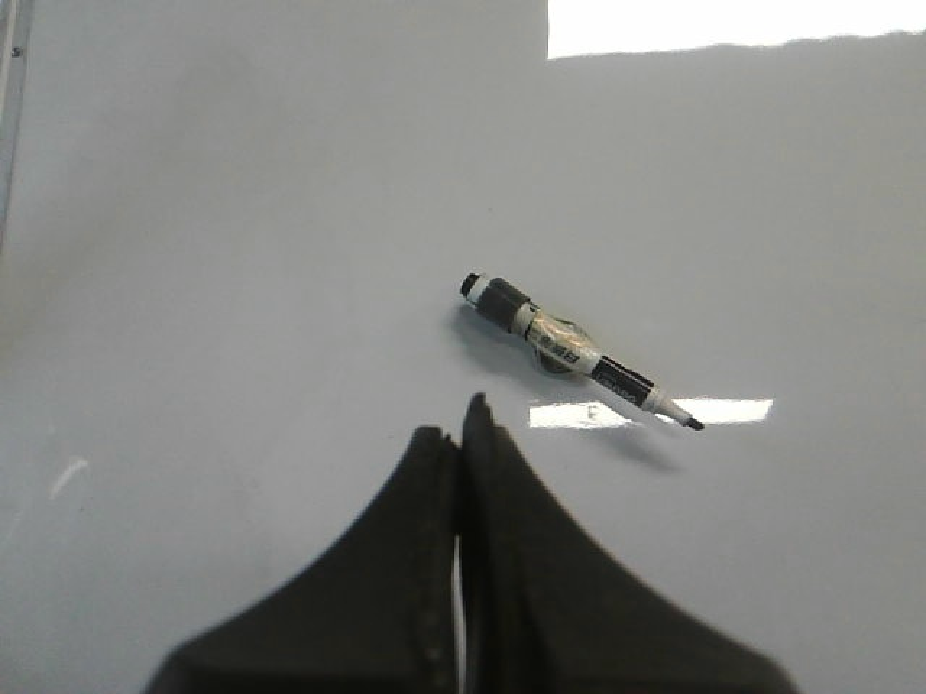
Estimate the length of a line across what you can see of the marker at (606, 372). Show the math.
True size: about 13.6 cm
Endpoints: (463, 282), (693, 428)
Apparent size = sqrt((693 - 463)^2 + (428 - 282)^2) = 272 px
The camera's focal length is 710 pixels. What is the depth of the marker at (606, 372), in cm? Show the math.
Distance = focal length * true size / apparent size = 710 * 13.6 / 272 = 35.5 cm
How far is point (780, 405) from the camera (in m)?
0.372
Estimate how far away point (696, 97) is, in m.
0.413
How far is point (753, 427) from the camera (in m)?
0.369
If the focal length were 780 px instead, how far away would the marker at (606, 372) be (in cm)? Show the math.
Distance = focal length * true size / apparent size = 780 * 13.6 / 272 = 39.0 cm
